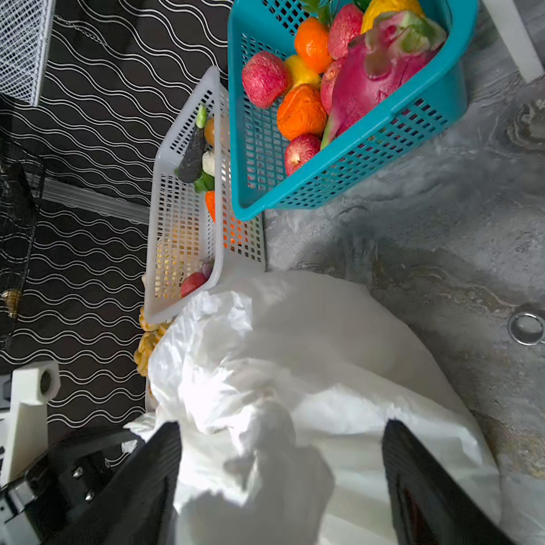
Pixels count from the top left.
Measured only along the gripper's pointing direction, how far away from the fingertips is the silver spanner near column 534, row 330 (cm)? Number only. 10.7
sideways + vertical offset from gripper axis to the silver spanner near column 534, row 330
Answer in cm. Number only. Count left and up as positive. [-18.0, -4.7]
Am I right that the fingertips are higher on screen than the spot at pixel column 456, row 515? yes
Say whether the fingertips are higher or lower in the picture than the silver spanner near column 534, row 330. lower
